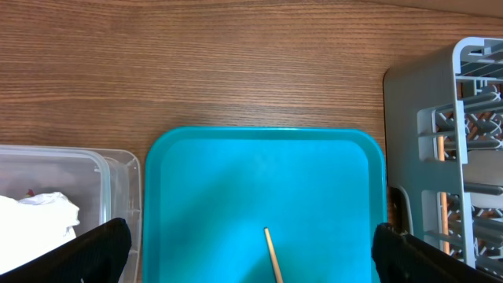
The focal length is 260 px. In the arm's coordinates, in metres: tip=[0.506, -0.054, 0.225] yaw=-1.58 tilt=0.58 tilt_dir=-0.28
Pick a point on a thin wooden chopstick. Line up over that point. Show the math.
Thin wooden chopstick: pixel (266, 229)
Where the gripper would land: (219, 186)
Gap right in the picture ≈ 0.059 m
Gap up in the picture ≈ -0.052 m
Picture right, in the arm's axes = (cos(yaw), sin(yaw)) = (cos(-1.58), sin(-1.58)) = (-0.009, -1.000)
Picture up, in the arm's axes = (-sin(yaw), cos(yaw)) = (1.000, -0.009)
Move = gap right · picture right + gap up · picture up = 0.059 · (-0.009, -1.000) + (-0.052) · (1.000, -0.009) = (-0.053, -0.059) m
Goal = tip + move = (0.506, -0.054) + (-0.053, -0.059) = (0.453, -0.113) m
Distance to move = √((-0.053)² + (-0.059)²) = 0.079 m
Lined up before moving (within 0.02 m)? 0.079 ≥ 0.02, so no
